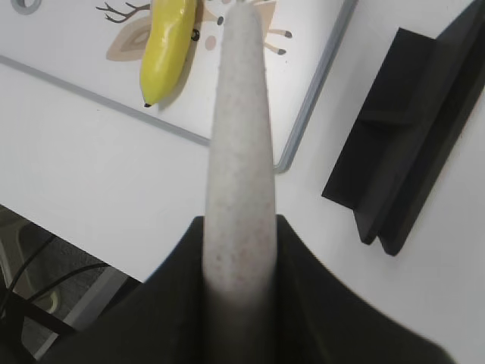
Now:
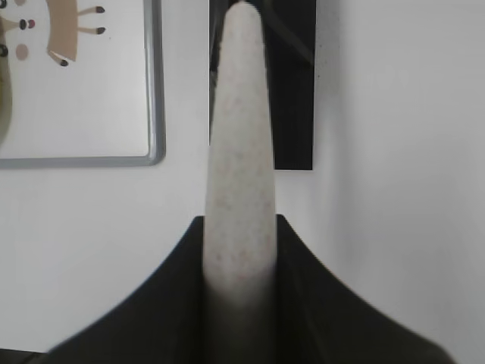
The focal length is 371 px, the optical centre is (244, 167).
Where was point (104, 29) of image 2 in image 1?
[284, 51]
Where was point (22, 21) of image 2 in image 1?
[220, 18]
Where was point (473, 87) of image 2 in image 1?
out of view
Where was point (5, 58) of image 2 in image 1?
[195, 42]
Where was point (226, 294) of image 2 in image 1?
moved
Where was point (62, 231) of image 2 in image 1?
[184, 193]
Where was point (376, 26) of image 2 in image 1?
out of view
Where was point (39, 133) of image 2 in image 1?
[198, 112]
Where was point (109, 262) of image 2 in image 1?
hidden
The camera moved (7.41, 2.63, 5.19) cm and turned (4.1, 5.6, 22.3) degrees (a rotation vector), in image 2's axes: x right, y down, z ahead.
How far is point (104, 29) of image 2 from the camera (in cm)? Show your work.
In image 1: (284, 51)
Lens distortion: small
Corrected for the turn = (284, 51) rotated by (-4.1, -5.6, -22.3) degrees = (207, 80)
Shift in x = 207 - 104 = 103 px
Pixels from centre = 207 - 244 = -37 px
Depth = (focal length · move right - pixels from centre · move ahead) / shift = (371 · 7.41 - (-37) · 5.19) / 103 = (2749.11 - (-192.03)) / 103 = 2941.14 / 103 = 28.6 cm
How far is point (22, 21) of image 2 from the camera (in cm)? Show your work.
In image 1: (220, 18)
Lens distortion: small
Corrected for the turn = (220, 18) rotated by (-4.1, -5.6, -22.3) degrees = (135, 72)
Shift in x = 135 - 22 = 113 px
Pixels from centre = 135 - 244 = -109 px
Depth = (focal length · move right - pixels from centre · move ahead) / shift = (371 · 7.41 - (-109) · 5.19) / 113 = (2749.11 - (-565.71)) / 113 = 3314.82 / 113 = 29.3 cm
